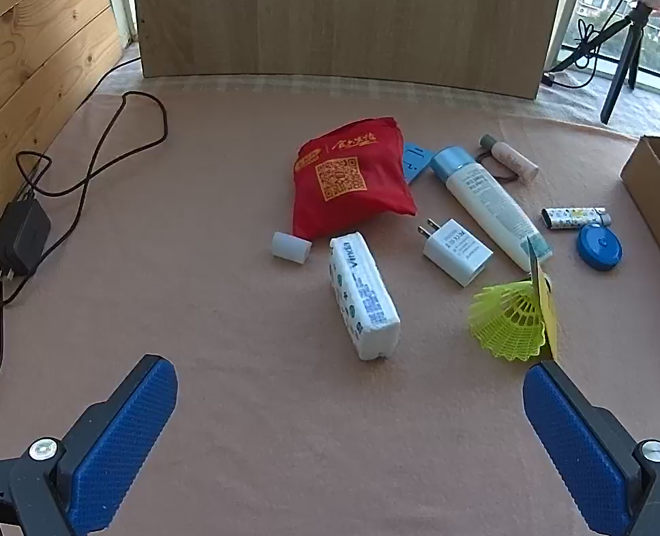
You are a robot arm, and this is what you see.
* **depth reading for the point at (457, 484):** 240 mm.
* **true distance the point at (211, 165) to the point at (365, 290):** 229 mm.
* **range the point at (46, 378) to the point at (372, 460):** 255 mm.
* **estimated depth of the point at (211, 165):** 401 mm.
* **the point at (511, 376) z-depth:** 282 mm.
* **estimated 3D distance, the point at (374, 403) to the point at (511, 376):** 104 mm.
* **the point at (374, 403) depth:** 274 mm.
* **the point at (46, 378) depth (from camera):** 271 mm.
